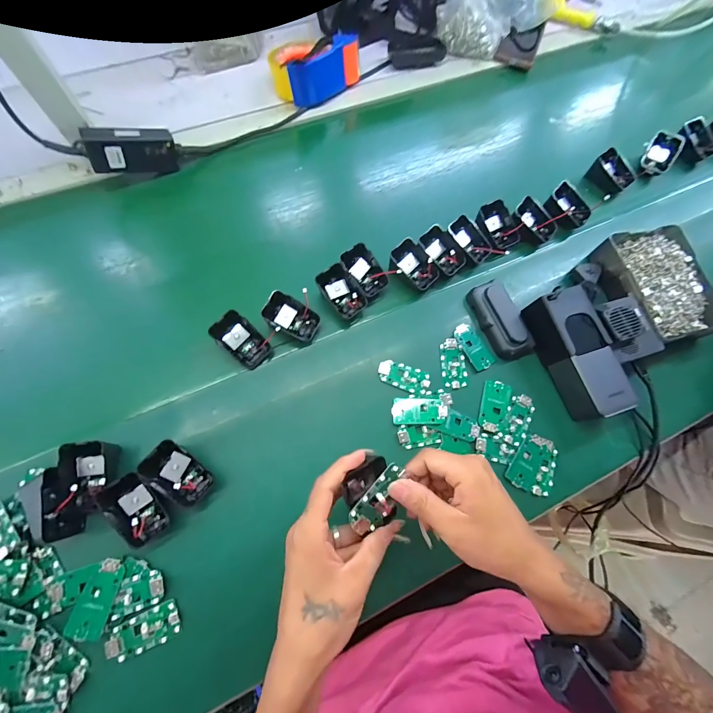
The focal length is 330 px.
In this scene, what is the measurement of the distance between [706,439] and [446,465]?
21.19 inches

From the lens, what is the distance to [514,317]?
0.428m

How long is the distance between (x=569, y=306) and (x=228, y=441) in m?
0.435

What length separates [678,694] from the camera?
24.9 centimetres

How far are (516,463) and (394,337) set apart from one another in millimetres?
210

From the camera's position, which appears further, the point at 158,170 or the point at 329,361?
the point at 158,170

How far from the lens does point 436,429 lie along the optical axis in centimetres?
39.7

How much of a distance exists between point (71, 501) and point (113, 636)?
133 mm

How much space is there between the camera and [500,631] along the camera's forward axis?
39.9 centimetres

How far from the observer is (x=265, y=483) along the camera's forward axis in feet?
1.260

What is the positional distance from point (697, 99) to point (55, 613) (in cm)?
186.2

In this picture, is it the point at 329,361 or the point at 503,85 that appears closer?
the point at 329,361

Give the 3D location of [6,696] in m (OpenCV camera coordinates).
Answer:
(-0.306, 0.297, 0.289)

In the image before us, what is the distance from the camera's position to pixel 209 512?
0.353 metres

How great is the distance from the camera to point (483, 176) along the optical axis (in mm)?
588

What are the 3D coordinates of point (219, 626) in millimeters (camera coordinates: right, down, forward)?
(-135, 267, 327)

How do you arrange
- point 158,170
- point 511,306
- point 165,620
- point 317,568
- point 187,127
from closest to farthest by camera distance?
point 317,568
point 165,620
point 511,306
point 158,170
point 187,127

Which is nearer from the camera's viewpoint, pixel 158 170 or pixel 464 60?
pixel 158 170

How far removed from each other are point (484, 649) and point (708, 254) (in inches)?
27.02

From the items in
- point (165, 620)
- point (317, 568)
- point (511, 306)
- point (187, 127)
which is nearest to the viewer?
point (317, 568)

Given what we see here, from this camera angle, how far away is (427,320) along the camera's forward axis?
17.37 inches

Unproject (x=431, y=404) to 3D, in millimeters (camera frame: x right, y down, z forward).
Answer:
(90, 58, 398)

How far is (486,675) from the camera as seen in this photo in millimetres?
347
